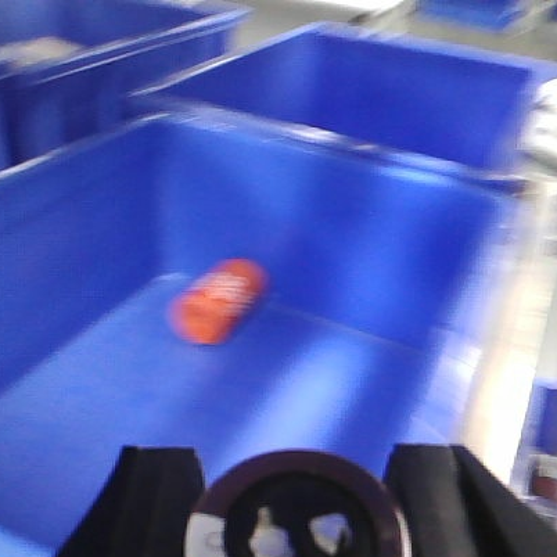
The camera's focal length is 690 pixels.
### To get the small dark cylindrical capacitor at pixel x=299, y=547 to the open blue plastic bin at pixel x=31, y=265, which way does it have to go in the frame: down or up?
Up.

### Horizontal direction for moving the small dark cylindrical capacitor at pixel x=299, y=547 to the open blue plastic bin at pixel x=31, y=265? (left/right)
Left.

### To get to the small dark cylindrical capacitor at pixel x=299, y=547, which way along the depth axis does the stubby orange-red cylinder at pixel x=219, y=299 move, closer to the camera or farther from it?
Closer.

